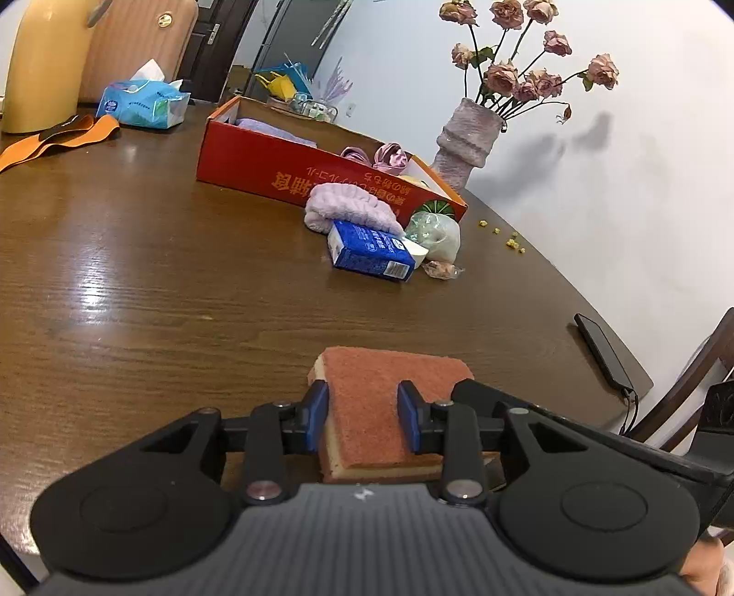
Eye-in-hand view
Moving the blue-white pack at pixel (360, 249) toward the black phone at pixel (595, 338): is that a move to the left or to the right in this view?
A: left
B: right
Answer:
B: right
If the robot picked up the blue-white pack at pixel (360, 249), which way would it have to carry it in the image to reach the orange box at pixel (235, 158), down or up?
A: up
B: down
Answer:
A: up
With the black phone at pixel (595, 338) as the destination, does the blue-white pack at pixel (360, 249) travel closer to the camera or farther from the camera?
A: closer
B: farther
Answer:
B: farther
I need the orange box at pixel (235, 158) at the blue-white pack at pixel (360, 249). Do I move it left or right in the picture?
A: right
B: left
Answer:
A: right
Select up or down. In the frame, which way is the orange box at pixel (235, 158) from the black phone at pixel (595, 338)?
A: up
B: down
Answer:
A: up
